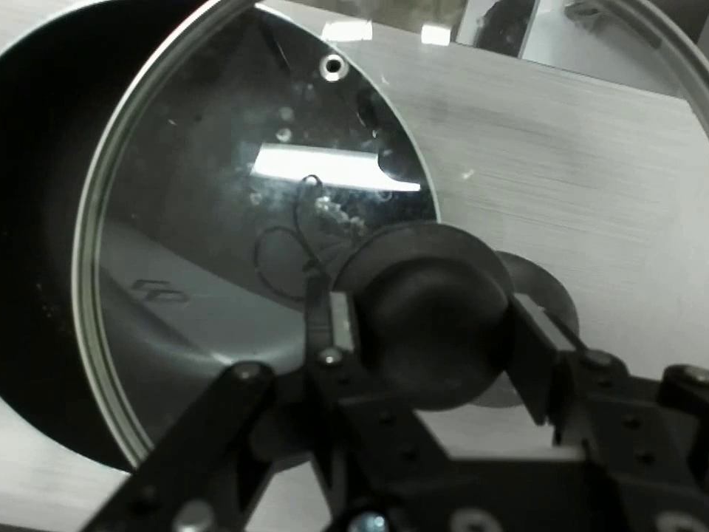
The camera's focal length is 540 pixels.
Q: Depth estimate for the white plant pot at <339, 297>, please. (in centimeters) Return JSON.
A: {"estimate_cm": null}
Q: Depth of the pot at <16, 244> from the viewer, in centimeters? Return JSON.
A: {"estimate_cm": 31.7}
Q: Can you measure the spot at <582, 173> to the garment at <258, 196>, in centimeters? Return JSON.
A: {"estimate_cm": null}
